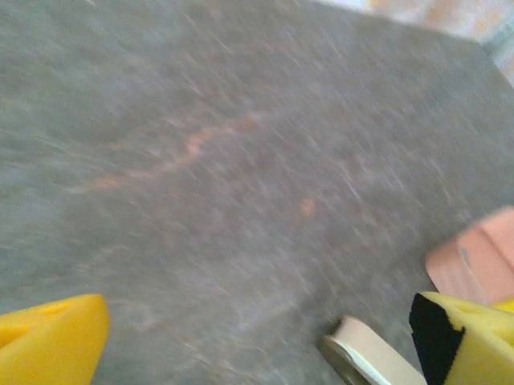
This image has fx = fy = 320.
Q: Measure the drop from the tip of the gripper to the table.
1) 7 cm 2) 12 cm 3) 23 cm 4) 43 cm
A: 2) 12 cm
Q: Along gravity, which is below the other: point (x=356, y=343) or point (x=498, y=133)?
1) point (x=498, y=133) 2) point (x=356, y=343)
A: 1) point (x=498, y=133)
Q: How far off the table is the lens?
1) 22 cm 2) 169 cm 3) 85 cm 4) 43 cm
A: 1) 22 cm
